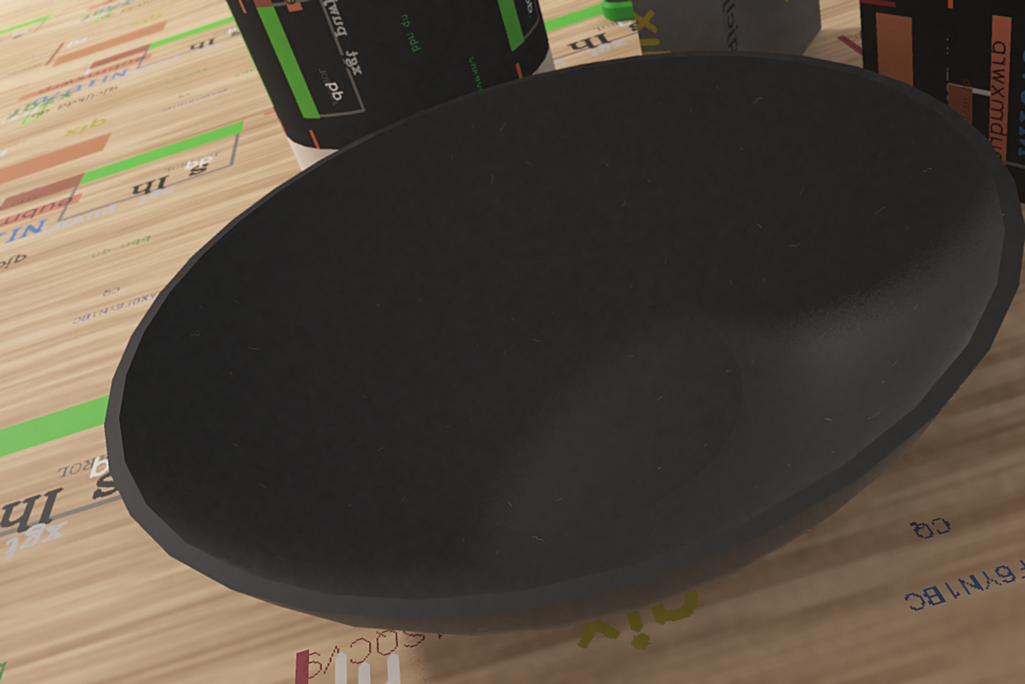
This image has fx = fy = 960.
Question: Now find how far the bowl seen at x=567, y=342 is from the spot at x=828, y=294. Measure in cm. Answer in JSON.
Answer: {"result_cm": 6.2}

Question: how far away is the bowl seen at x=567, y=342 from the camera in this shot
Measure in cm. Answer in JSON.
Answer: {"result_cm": 23.4}

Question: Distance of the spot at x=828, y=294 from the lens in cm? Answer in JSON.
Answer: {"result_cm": 20.7}

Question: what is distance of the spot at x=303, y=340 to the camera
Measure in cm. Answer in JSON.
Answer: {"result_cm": 23.5}

